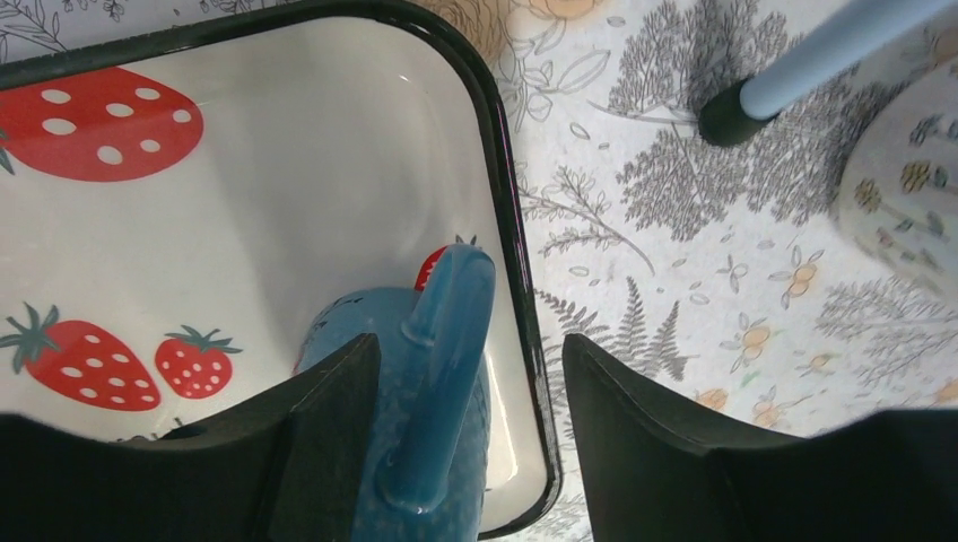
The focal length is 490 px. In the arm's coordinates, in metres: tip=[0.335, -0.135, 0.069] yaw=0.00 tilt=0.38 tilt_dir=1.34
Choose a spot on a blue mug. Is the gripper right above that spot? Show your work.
Blue mug: at (424, 471)
Going straight down, the gripper lands at: (474, 337)
Error right in the image ≈ -0.016 m
Error up in the image ≈ -0.011 m
Image right, in the arm's axes = (cos(yaw), sin(yaw)) = (cos(0.00), sin(0.00)) = (1.000, 0.000)
Image up, in the arm's axes = (-sin(yaw), cos(yaw)) = (0.000, 1.000)
Move = error right * image right + error up * image up = -0.016 * (1.000, 0.000) + (-0.011) * (0.000, 1.000) = (-0.016, -0.011) m
Goal = tip + move = (0.335, -0.135) + (-0.016, -0.011) = (0.319, -0.146) m
Length of the move = sqrt((-0.016)^2 + (-0.011)^2) = 0.019 m
Lined up (within 0.02 m)? 0.019 < 0.02, so yes
